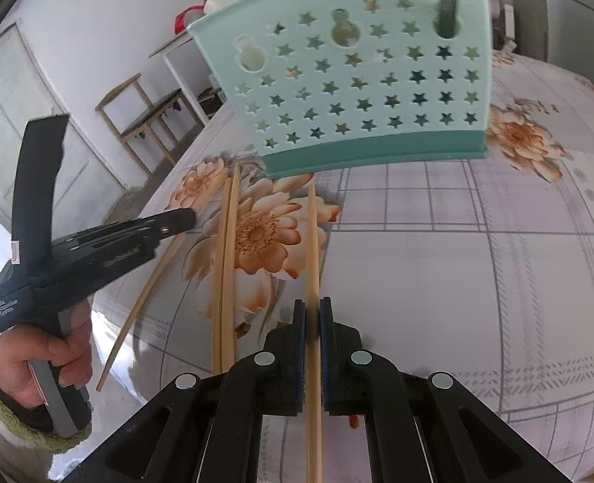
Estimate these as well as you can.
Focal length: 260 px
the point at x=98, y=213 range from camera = 57 in
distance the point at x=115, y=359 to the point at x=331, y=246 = 8 in
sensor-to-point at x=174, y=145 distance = 65 in
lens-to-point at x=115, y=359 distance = 6 in
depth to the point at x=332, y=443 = 3 in
